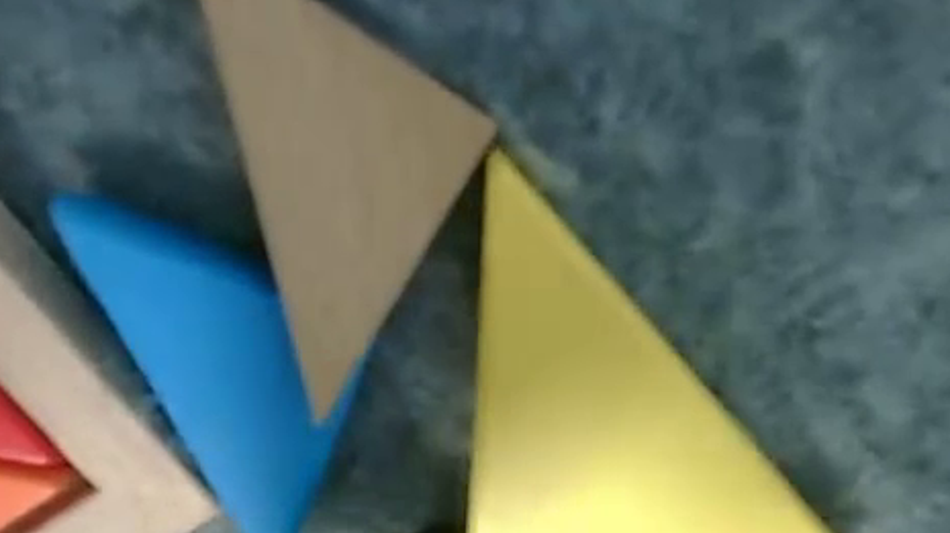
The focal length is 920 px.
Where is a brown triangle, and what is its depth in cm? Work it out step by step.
Position in the image: (360, 150)
Edge pixels: (246, 165), (469, 104)
Span in pixels = √((469 − 246)² + (165 − 104)²) = 231 px
Physical span ≈ 2.2 cm
Depth = focal length × physical span / span in pixels = 920 × 2.2 / 231 = 8.8 cm
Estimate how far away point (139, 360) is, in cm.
9.7
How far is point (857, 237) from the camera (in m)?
0.103
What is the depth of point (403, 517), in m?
0.115
